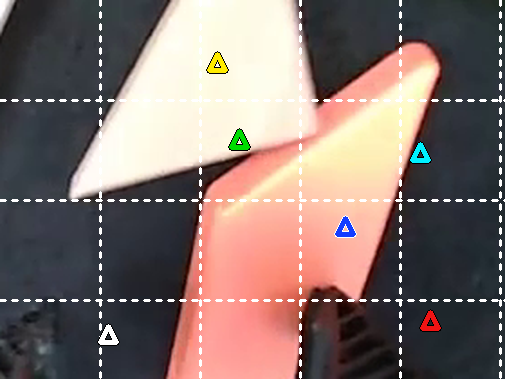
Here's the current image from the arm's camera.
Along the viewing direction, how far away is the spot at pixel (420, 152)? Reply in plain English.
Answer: Seen from the camera, the spot at pixel (420, 152) lies at a depth of 4.8 inches.
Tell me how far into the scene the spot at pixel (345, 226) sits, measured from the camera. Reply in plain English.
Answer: The spot at pixel (345, 226) appears at a camera distance of 4.8 inches.
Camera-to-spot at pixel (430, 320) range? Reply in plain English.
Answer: The camera is separated from the spot at pixel (430, 320) by 5.4 inches.
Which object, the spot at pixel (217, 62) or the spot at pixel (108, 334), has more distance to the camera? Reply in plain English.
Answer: Seen from the camera, of the spot at pixel (217, 62) and the spot at pixel (108, 334) the further one is the spot at pixel (108, 334).
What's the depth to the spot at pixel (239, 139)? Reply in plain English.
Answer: Looking through the camera, the spot at pixel (239, 139) is about 4.3 inches away.
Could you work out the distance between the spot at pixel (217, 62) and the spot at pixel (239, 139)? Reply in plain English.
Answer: The estimated distance from the spot at pixel (239, 139) to the spot at pixel (217, 62) is 0.4 inches.
